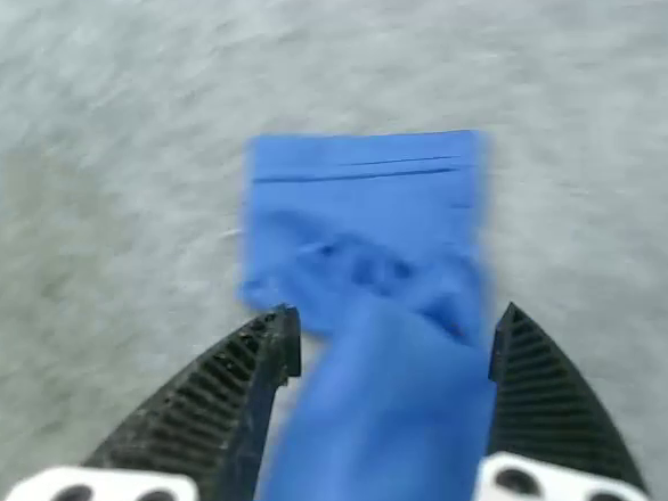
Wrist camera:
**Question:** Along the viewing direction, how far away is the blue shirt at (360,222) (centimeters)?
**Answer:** 21.1 centimeters.

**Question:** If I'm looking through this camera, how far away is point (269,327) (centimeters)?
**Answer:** 12.2 centimeters from the camera.

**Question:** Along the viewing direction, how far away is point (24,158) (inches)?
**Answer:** I'd estimate 8.4 inches.

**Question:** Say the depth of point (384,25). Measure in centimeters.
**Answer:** Depth: 21.8 centimeters.

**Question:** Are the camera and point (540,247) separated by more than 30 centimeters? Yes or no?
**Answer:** No

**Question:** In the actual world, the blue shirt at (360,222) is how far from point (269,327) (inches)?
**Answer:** Approximately 3.9 inches.

